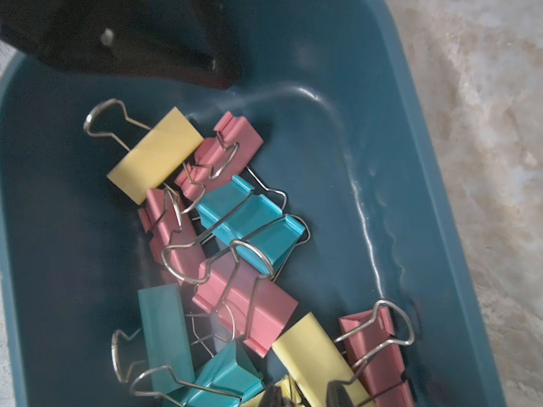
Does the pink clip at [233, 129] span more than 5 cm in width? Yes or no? no
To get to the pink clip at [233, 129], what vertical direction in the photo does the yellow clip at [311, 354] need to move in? up
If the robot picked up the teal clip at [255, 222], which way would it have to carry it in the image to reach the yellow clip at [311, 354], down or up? down
